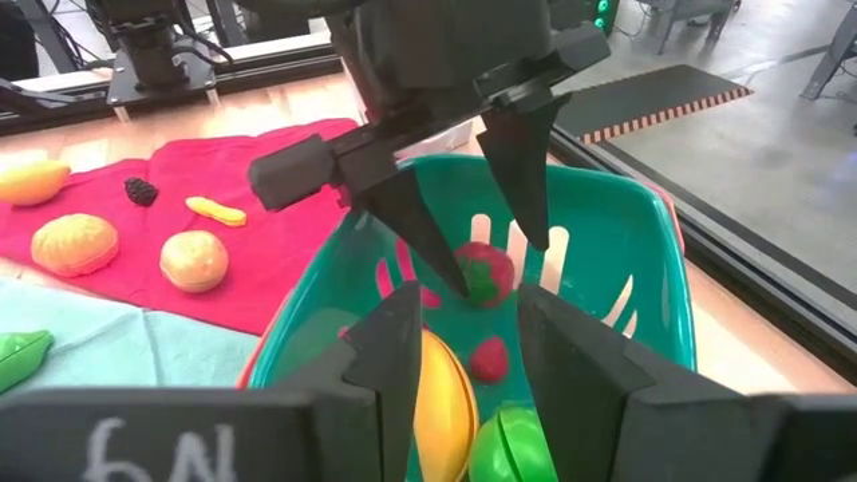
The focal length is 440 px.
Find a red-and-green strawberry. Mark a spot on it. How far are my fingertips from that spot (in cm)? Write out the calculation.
Where the fingertips would meet: at (469, 313), depth ≈ 10.9 cm
Red-and-green strawberry: at (484, 272), depth ≈ 28.6 cm
Forward = object depth − fingertip depth = 28.6 − 10.9 = 17.7 cm
Right of the fingertips ≈ 2.7 cm
Down from the fingertips ≈ 0.3 cm
Distance = √(forward² + right² + down²) = √(17.7² + 2.7² + 0.3²) = 17.9 cm
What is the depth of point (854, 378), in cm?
25.9
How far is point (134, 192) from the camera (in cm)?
38.9
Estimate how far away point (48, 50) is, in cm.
147.2
